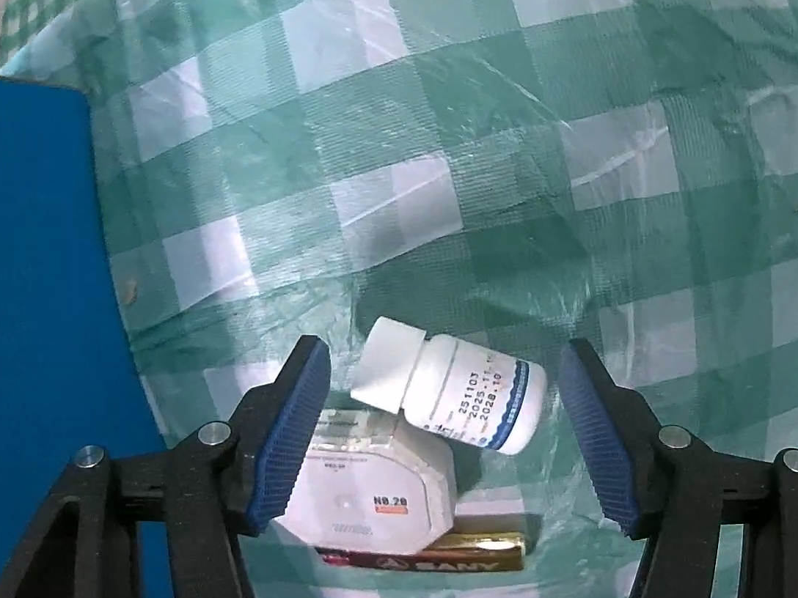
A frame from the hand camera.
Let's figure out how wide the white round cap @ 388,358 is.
Somewhere near 1.5 cm.
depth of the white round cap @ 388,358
Somewhere near 11.4 cm.
